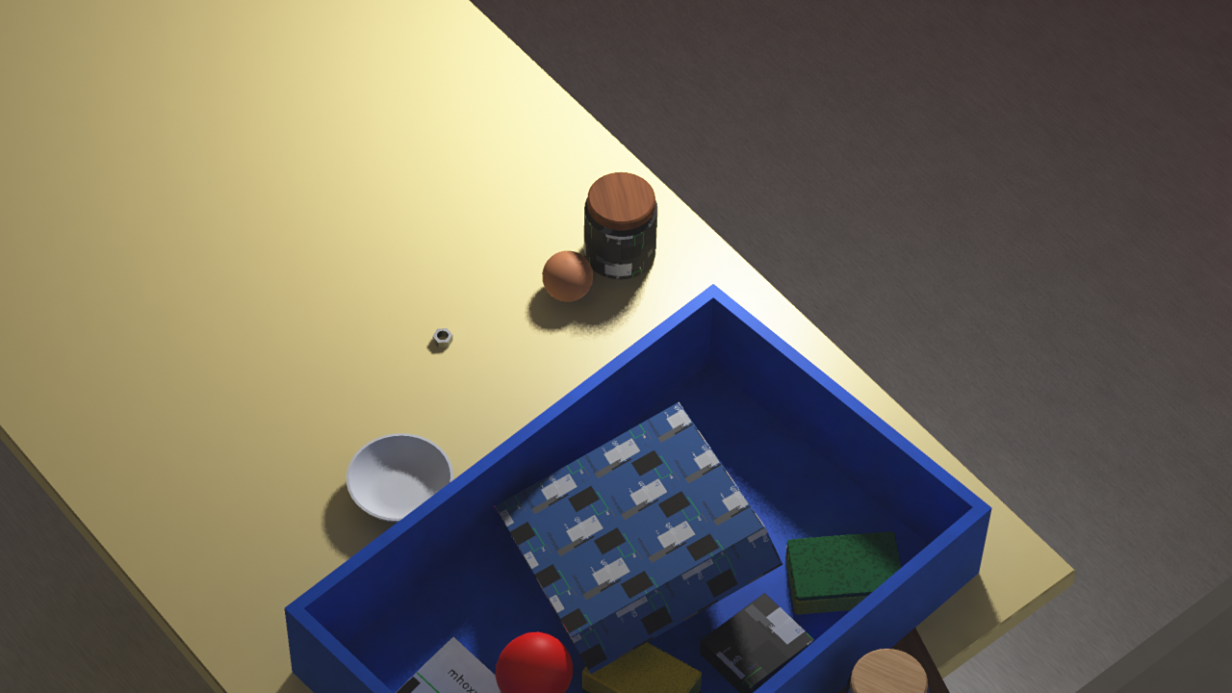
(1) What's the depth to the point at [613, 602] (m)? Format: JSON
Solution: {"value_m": 3.09}
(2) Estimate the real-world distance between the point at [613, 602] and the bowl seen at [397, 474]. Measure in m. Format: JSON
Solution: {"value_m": 0.36}
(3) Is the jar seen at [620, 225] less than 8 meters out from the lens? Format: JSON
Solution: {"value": true}
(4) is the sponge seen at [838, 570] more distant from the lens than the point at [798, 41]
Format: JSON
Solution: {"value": false}
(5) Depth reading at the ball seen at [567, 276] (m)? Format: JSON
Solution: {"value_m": 3.44}
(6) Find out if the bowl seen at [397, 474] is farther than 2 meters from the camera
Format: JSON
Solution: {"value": true}
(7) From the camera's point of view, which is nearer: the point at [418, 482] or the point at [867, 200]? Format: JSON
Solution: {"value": "point at [418, 482]"}
